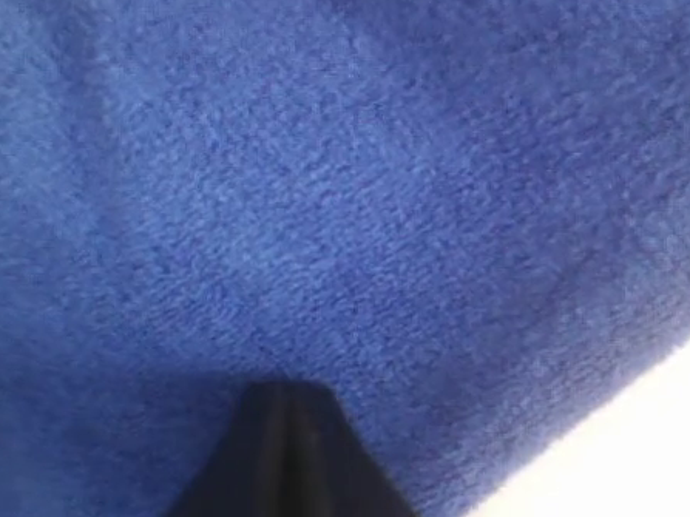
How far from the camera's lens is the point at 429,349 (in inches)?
4.62

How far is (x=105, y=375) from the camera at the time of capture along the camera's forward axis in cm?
11.4

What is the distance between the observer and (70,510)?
115 millimetres

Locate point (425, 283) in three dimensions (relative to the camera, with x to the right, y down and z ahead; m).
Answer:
(0.012, 0.004, 0.117)

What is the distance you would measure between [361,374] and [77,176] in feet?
0.17

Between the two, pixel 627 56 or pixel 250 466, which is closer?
pixel 250 466

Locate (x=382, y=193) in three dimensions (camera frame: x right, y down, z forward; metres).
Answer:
(0.006, -0.010, 0.115)

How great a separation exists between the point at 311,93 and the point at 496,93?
0.03 meters

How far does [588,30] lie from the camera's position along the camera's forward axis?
11.4cm

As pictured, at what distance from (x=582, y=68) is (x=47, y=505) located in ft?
0.34

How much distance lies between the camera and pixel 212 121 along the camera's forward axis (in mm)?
112

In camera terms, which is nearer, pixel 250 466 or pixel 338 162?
pixel 250 466

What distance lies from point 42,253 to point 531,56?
3.09 inches

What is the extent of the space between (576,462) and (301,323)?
0.05m

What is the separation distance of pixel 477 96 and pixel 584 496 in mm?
66

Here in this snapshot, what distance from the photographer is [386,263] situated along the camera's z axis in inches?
4.57

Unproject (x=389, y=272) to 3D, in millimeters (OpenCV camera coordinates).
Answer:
(7, 2, 116)

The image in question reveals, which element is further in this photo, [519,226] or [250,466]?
[519,226]

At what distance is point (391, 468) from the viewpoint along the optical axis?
118 mm

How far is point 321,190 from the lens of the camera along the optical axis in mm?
114

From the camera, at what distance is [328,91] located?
113 mm
